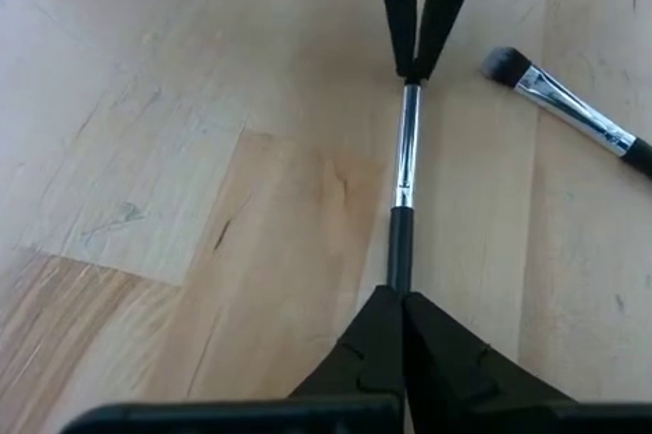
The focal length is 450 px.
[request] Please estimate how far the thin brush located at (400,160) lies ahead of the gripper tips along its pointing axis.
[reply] ~2.8 centimeters
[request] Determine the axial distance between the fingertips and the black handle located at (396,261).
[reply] ~0.6 centimeters
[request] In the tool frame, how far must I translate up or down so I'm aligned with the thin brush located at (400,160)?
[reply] 3.2 centimeters up
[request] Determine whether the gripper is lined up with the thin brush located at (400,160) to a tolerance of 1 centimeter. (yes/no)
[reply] no
